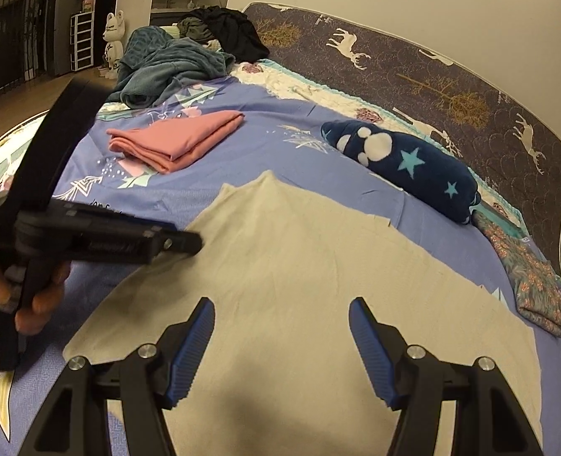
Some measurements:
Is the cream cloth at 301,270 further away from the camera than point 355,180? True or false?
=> False
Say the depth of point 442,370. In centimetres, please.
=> 6.1 centimetres
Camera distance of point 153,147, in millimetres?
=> 395 millimetres
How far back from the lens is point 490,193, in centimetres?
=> 68.0 centimetres
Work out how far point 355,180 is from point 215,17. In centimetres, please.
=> 113.9 centimetres
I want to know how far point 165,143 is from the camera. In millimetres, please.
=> 408 millimetres
